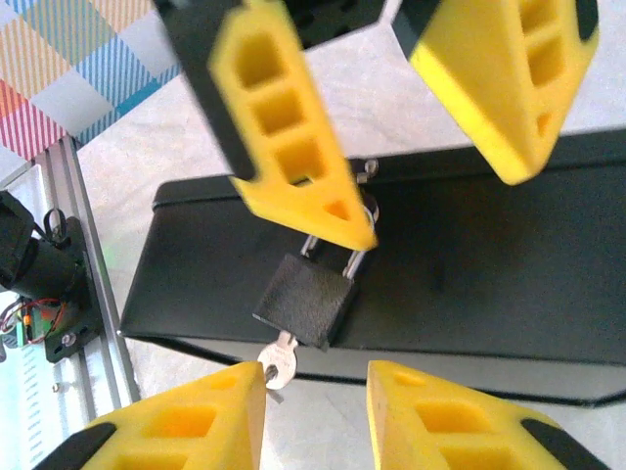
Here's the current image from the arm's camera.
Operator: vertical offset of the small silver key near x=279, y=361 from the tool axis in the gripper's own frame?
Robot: Down 3.1 cm.
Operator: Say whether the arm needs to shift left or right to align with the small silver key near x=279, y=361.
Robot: Left.
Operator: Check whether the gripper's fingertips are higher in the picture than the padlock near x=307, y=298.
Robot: No.
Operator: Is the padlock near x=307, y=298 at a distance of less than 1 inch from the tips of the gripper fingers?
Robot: No.
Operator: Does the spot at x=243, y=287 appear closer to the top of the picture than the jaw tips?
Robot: Yes.
